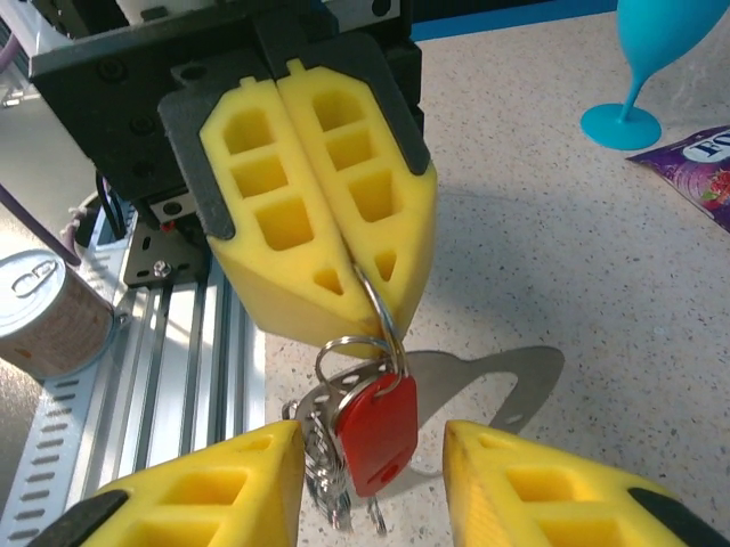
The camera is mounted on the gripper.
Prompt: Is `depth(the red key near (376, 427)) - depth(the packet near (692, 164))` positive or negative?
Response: negative

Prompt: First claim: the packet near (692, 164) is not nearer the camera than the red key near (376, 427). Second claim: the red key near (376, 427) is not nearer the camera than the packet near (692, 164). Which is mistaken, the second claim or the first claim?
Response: the second claim

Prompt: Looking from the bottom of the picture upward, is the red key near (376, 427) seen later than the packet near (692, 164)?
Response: no

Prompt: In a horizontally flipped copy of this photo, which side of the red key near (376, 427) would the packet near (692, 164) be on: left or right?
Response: left

